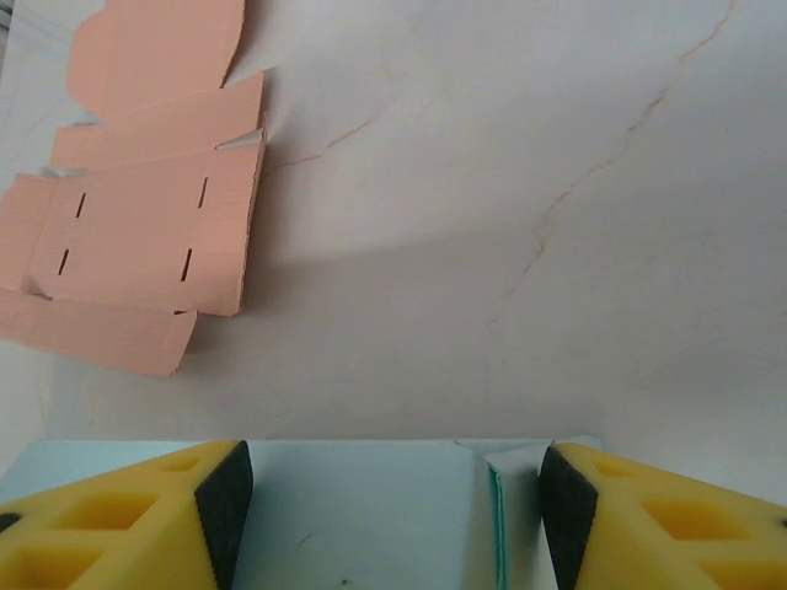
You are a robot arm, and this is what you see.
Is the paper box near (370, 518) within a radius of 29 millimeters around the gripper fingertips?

Yes

